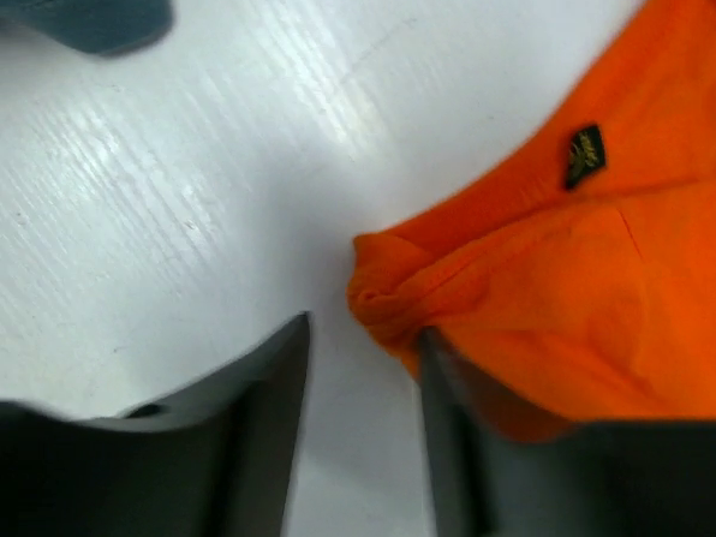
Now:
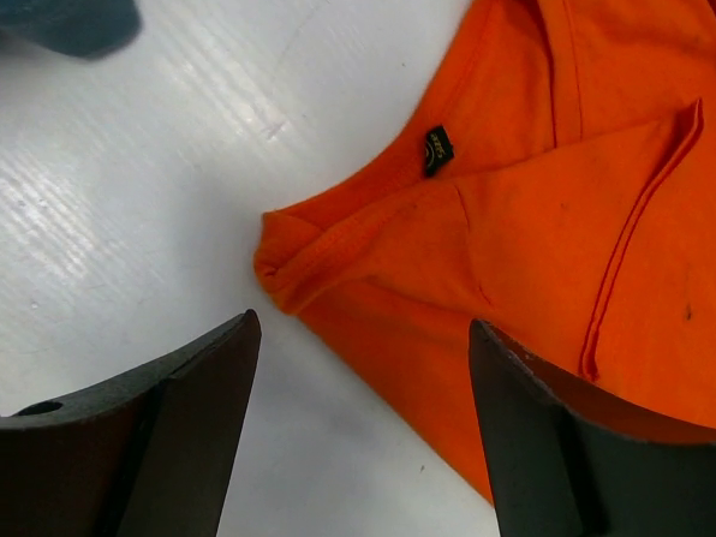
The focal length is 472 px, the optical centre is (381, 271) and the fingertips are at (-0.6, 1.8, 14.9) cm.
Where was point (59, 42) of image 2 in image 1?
[63, 33]
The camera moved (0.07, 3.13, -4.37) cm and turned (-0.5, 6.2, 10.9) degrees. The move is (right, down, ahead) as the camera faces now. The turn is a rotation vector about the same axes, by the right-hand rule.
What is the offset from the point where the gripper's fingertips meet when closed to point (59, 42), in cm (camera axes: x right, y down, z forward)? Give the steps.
In image 1: (63, 33)
Lens distortion: small
Corrected for the turn = (63, 33) rotated by (0.5, -6.2, -10.9) degrees = (-64, 82)
Disparity in x = -64 - 59 = -123 px
Pixels from centre = -64 - 381 = -445 px
Depth = (focal length · move right - pixels from centre · move ahead) / disparity = (472 · 0.07 - (-445) · (-4.37)) / (-123) = (33.04 - 1944.65) / (-123) = -1911.61 / (-123) = 15.5 cm
Right of the camera = (x - centre x) · depth / focal length = (59 - 381) · 15.5 / 472 = -10.6 cm
Down from the camera = (y - centre y) · depth / focal length = (42 - 271) · 15.5 / 472 = -7.5 cm
From the fingertips = (right, down, depth) - fingertips = (-10.6, -7.5, 15.5) - (-0.6, 1.8, 14.9) = (-10.0, -9.3, 0.6) cm
If I closed now, would that point be between the fingertips? no
